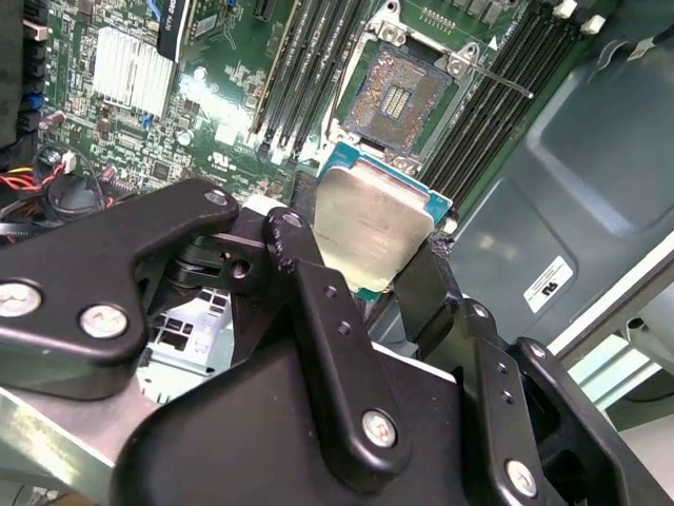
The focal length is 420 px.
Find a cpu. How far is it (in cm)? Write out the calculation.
Pixel: (371, 231)
Edges: (315, 195), (415, 253)
Size in pixels = sqrt((415 - 315)^2 + (253 - 195)^2) = 116 px
Physical size: about 4.3 cm
Distance = focal length * physical size / size in pixels = 420 * 4.3 / 116 = 15.6 cm
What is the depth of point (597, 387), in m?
0.469
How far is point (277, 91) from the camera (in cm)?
26.6
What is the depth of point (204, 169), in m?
0.301
